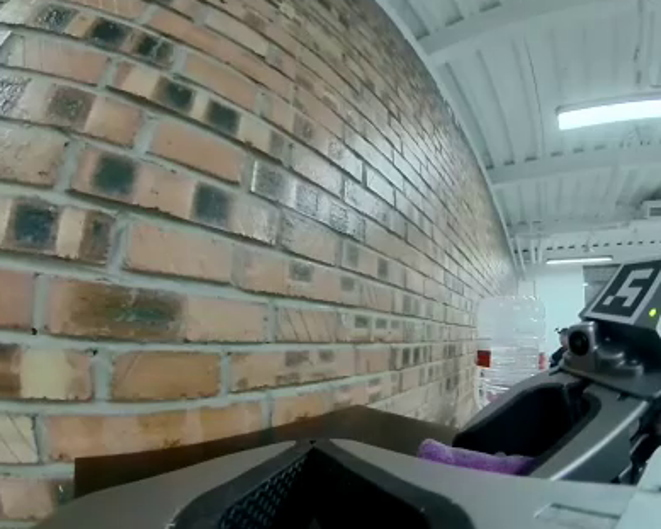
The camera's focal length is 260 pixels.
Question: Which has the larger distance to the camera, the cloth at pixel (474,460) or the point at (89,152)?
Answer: The point at (89,152)

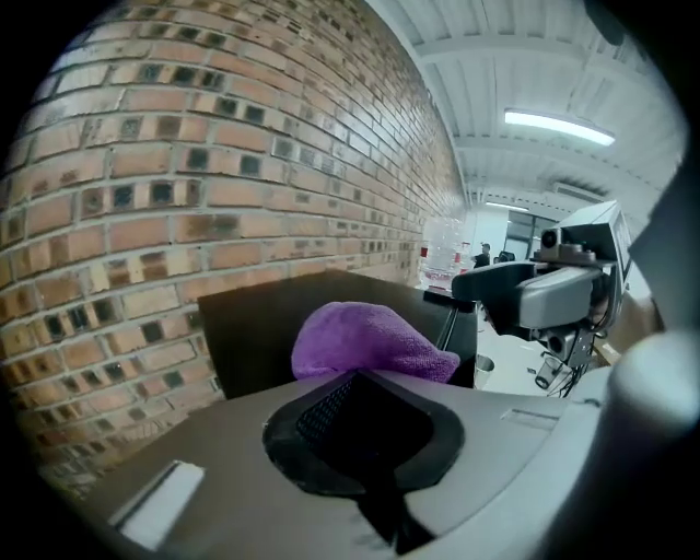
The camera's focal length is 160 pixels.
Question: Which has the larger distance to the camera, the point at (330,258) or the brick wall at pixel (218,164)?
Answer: The point at (330,258)

